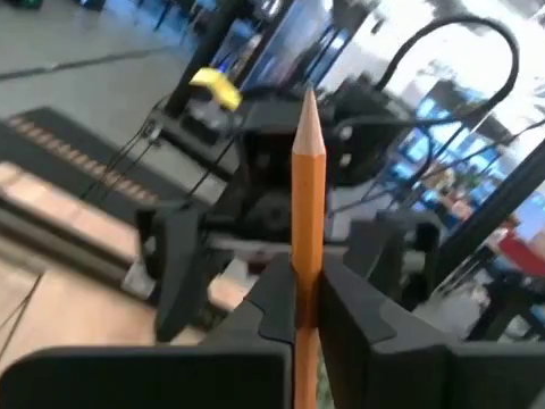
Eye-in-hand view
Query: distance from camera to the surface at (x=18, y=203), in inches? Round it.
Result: 25 in
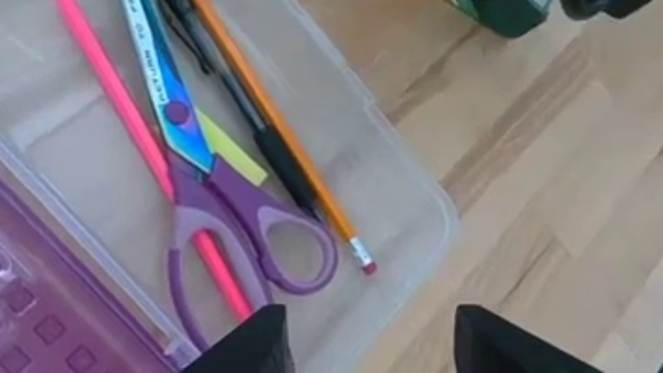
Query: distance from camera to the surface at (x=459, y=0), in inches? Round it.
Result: 13 in
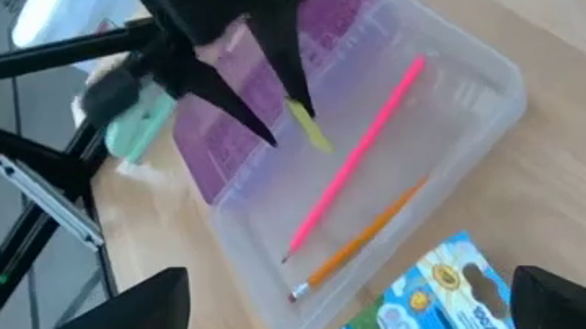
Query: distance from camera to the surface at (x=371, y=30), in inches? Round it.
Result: 15 in
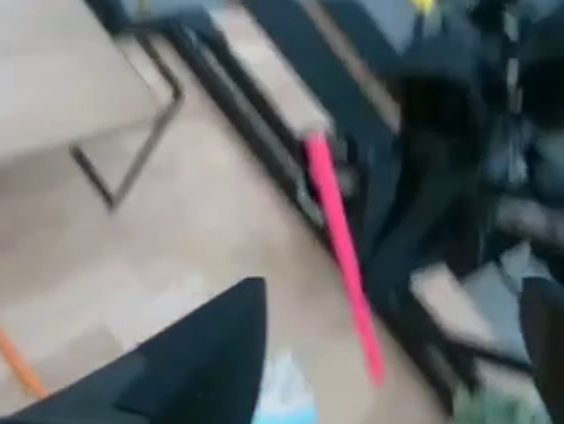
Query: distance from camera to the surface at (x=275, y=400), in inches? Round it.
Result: 21 in
